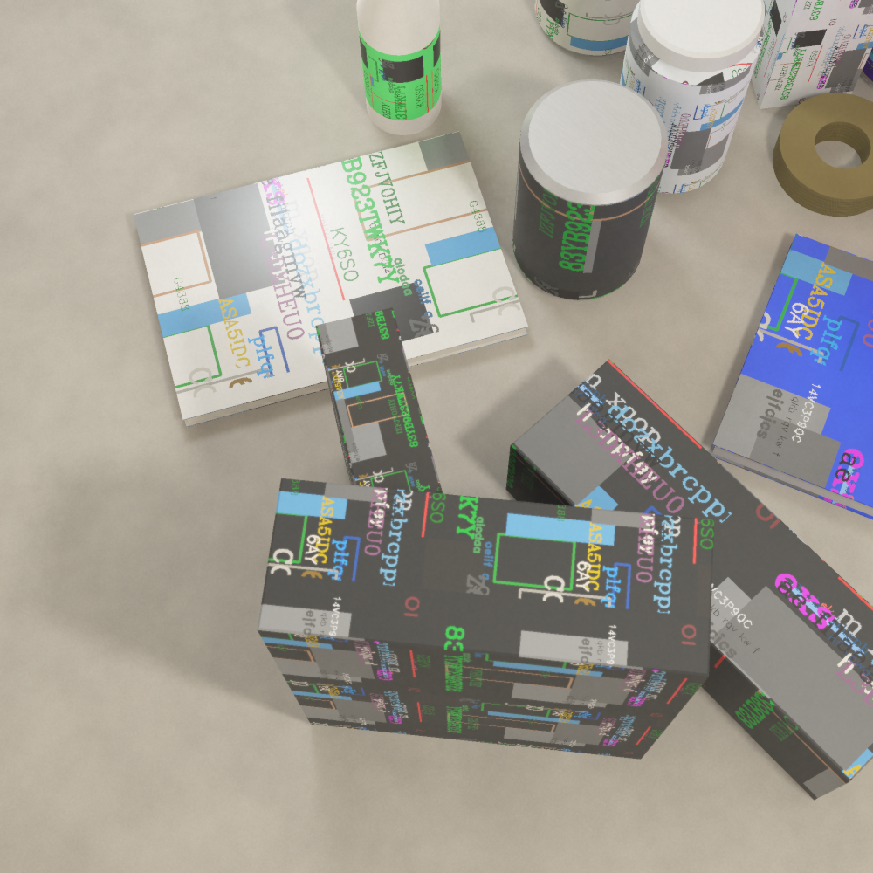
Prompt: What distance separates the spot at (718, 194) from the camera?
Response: About 796mm

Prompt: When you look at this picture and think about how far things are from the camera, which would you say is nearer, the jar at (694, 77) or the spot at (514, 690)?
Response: The spot at (514, 690)

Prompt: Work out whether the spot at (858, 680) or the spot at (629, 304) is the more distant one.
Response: The spot at (629, 304)

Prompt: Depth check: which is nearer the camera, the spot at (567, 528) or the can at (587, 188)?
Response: The spot at (567, 528)

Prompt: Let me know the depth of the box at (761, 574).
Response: About 643mm

